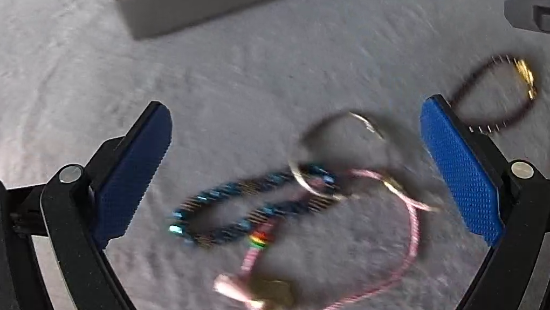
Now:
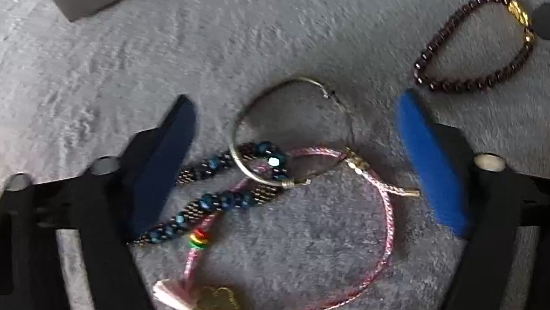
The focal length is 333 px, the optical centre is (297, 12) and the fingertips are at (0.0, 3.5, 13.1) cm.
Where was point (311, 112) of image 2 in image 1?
[357, 141]
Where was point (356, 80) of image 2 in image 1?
[394, 119]
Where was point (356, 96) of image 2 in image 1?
[393, 131]
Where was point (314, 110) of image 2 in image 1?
[359, 140]
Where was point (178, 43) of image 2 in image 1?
[242, 74]
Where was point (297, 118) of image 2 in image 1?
[345, 146]
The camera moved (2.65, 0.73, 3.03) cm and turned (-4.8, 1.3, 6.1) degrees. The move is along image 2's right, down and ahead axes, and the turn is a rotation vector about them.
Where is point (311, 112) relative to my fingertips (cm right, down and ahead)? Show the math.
Same point in image 1: (357, 141)
Lens distortion: too large to triangulate
Depth ≈ 13.0 cm
Right of the camera = (x - centre x) * depth / focal length = (311 - 297) * 13.0 / 333 = 0.5 cm
Down from the camera = (y - centre y) * depth / focal length = (112 - 12) * 13.0 / 333 = 3.9 cm
Offset = (right, down, depth) - fingertips = (0.5, 3.9, 13.0) - (0.0, 3.5, 13.1) = (0.5, 0.4, -0.1) cm
Would closing now pinch that exact spot? yes
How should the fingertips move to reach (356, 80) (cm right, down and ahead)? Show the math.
Same point in image 1: (394, 119)
Lens distortion: too large to triangulate
Depth ≈ 13.7 cm
Right of the camera = (x - centre x) * depth / focal length = (356 - 297) * 13.7 / 333 = 2.4 cm
Down from the camera = (y - centre y) * depth / focal length = (80 - 12) * 13.7 / 333 = 2.8 cm
Offset = (right, down, depth) - fingertips = (2.4, 2.8, 13.7) - (0.0, 3.5, 13.1) = (2.4, -0.7, 0.6) cm
Would closing now pinch that exact spot? maybe
